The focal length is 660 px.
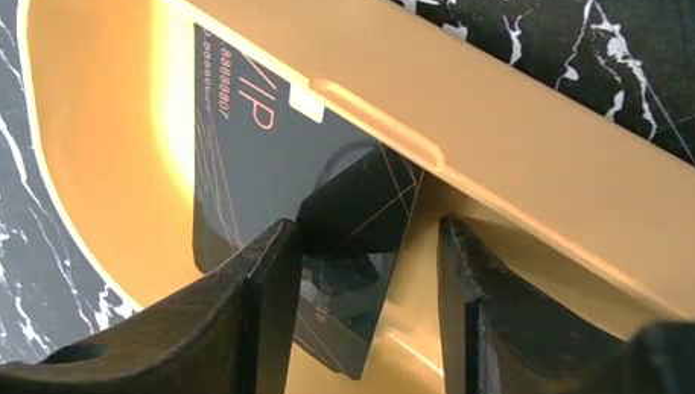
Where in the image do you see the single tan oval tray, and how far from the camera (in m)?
(607, 197), 0.096 m

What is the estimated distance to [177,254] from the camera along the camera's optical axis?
0.192 meters

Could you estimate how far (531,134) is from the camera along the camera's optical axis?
0.104m

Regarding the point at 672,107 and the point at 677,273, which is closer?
the point at 677,273

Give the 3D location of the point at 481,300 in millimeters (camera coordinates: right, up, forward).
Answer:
(19, -15, 95)

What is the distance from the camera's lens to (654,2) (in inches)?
4.18

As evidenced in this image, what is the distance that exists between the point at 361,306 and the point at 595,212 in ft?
0.233

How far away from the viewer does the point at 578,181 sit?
0.318ft

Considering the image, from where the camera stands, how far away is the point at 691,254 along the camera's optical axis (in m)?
0.091

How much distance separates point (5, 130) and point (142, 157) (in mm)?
143

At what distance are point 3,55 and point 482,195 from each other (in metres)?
0.238

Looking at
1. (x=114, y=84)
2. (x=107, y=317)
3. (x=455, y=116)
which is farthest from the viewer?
(x=107, y=317)

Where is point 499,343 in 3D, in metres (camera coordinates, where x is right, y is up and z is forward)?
(0.018, -0.017, 0.077)

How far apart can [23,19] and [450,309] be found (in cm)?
11.2

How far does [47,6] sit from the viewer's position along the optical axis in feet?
0.489

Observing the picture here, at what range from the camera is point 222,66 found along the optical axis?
0.138 m

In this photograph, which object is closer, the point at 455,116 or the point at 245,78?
the point at 455,116

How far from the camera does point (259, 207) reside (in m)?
0.157
